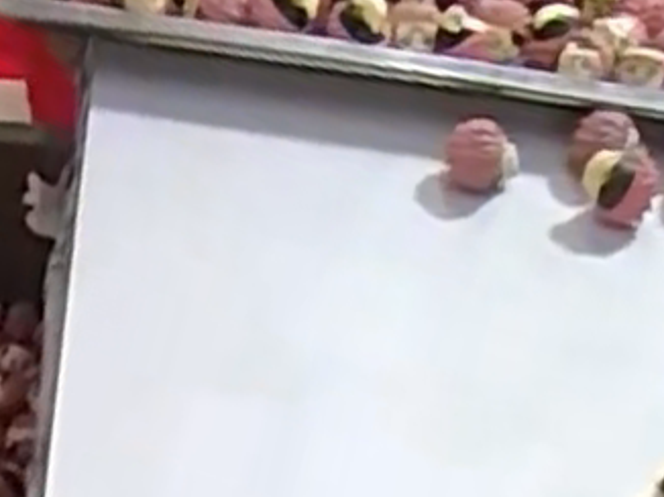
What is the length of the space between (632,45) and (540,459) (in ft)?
0.553

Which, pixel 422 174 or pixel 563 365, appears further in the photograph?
pixel 422 174

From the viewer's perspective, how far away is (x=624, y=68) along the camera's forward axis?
0.450 metres

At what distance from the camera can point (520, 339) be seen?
381mm

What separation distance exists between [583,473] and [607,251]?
3.48 inches

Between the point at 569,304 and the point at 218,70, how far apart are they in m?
0.145

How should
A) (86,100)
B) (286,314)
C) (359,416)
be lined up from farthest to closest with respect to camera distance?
(86,100) → (286,314) → (359,416)

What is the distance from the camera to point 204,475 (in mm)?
355

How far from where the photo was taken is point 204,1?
1.582ft

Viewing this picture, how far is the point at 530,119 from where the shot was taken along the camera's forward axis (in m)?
0.446

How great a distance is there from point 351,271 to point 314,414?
57 millimetres

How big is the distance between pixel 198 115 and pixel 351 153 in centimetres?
5.1

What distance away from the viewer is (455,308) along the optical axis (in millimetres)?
394

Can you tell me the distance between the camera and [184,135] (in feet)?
1.484

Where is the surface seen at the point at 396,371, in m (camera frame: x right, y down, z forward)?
(0.017, 0.032, 0.377)

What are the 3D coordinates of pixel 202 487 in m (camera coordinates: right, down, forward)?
(-0.030, 0.057, 0.349)

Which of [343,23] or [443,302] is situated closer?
[443,302]

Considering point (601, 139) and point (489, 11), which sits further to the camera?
point (489, 11)

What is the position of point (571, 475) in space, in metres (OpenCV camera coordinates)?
(0.057, 0.054, 0.341)

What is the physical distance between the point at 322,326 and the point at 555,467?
0.274 feet

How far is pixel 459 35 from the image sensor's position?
46.7 cm

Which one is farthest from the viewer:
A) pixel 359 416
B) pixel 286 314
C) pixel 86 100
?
pixel 86 100

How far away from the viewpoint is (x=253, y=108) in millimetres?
459
